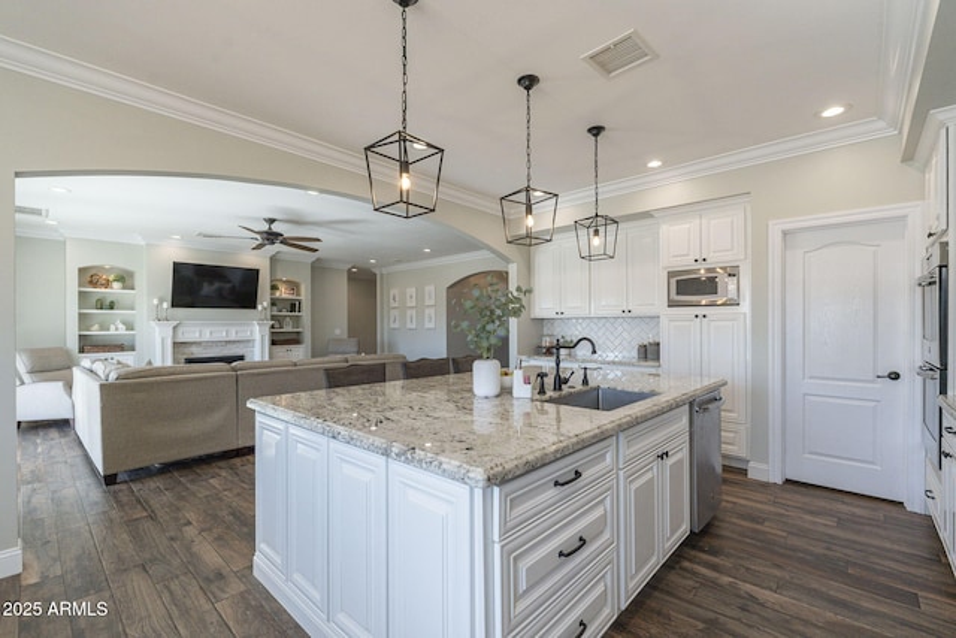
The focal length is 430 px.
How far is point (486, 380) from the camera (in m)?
2.240
